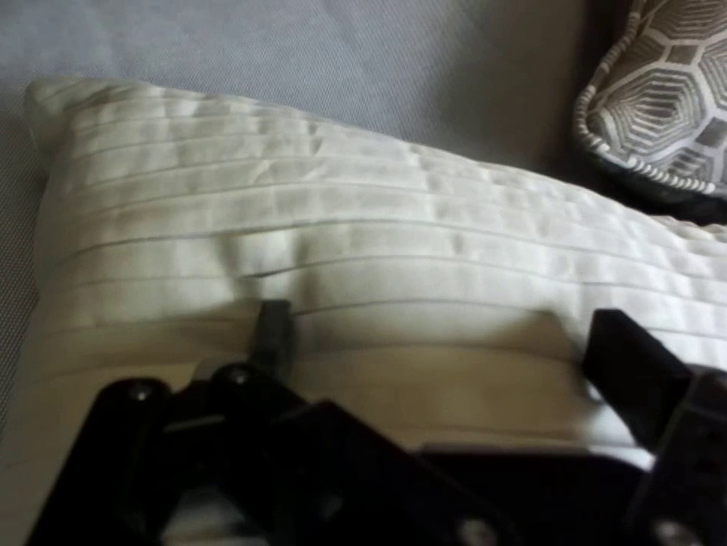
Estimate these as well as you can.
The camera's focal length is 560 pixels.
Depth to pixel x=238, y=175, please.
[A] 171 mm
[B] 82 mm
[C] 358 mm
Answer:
A
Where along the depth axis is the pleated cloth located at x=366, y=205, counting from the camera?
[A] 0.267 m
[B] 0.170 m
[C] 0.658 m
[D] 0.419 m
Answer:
B
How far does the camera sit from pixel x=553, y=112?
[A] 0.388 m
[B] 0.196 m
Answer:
A
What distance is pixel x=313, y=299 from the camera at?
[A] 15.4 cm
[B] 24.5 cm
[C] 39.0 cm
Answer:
A
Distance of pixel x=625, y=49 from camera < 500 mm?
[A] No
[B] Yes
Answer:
B
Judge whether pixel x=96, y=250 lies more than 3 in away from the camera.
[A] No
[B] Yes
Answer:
B
